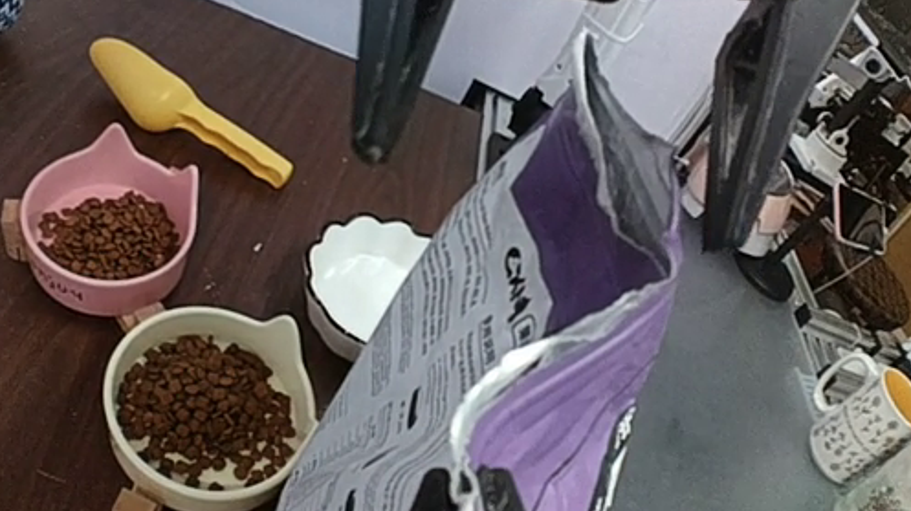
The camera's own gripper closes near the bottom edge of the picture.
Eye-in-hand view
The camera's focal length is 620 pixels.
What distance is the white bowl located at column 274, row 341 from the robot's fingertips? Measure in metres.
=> 0.304 metres
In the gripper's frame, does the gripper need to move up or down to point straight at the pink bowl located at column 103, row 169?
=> down
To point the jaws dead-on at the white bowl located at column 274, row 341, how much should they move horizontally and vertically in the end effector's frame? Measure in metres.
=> 0.121 metres to the left / 0.159 metres down
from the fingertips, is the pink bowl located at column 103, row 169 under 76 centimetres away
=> yes
